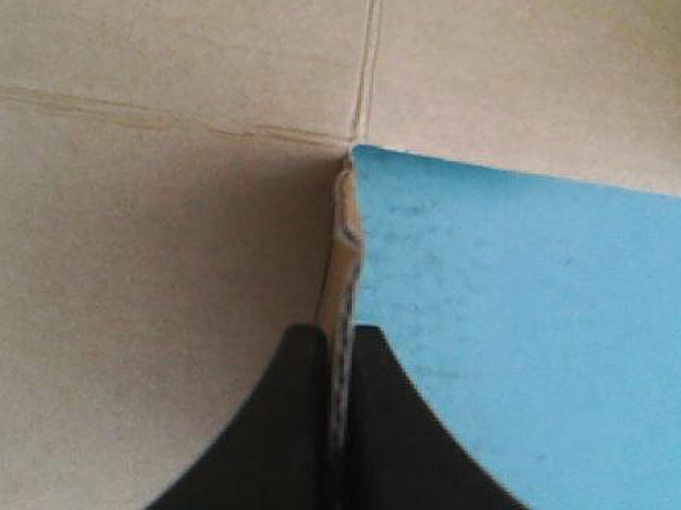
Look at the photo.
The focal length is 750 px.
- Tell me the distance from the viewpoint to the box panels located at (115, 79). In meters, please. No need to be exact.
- The camera sees the box panels located at (115, 79) at a depth of 0.20 m.
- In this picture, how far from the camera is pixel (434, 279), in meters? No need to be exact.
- The camera sees pixel (434, 279) at a depth of 0.23 m.
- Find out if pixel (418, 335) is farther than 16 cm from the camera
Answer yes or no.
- yes
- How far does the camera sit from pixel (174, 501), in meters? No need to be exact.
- Seen from the camera, pixel (174, 501) lies at a depth of 0.07 m.
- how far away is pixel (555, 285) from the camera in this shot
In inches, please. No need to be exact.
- Pixel (555, 285) has a depth from the camera of 10 in.
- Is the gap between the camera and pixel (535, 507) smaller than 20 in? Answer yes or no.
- yes
